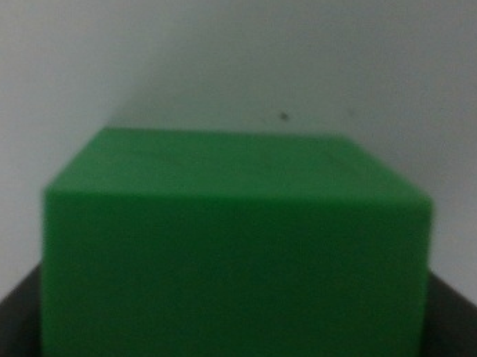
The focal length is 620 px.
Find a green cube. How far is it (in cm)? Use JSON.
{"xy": [235, 266], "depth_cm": 8.9}
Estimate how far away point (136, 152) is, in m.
0.113
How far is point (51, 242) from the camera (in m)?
0.089
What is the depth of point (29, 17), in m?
0.133
